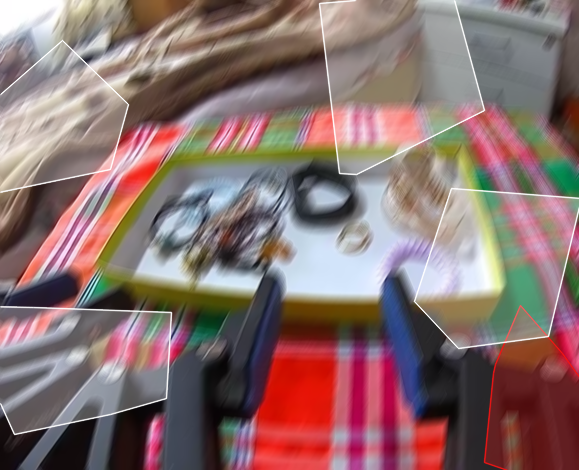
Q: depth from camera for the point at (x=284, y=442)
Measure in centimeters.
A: About 15.8cm
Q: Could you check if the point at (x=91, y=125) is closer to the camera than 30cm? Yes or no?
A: No
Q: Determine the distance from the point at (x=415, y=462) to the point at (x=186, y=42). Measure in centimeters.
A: About 116.7cm
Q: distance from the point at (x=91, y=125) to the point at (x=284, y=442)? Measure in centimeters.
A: About 62.3cm
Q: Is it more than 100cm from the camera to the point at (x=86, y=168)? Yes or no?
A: No
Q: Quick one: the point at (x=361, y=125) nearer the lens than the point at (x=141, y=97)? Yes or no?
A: Yes
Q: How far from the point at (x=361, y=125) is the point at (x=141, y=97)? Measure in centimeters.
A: About 42.4cm
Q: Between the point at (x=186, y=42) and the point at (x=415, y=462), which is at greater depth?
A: The point at (x=186, y=42)
